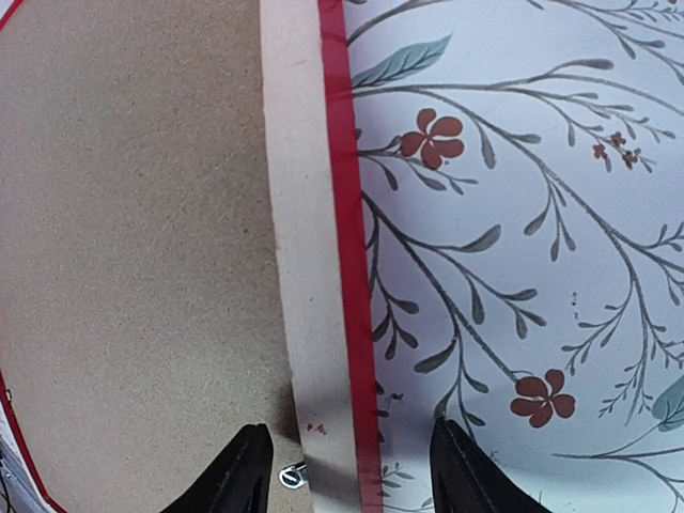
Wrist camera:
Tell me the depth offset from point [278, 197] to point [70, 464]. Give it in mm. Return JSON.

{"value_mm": 96}

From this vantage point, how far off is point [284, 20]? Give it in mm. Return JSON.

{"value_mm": 74}

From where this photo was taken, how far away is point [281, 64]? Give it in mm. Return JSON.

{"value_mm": 75}

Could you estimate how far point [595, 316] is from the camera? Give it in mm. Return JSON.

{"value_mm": 77}

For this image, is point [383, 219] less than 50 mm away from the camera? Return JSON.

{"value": false}

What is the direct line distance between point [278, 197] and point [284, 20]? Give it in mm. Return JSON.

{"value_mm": 43}

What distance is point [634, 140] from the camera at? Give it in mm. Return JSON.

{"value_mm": 68}

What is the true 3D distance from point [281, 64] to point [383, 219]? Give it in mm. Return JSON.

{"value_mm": 46}

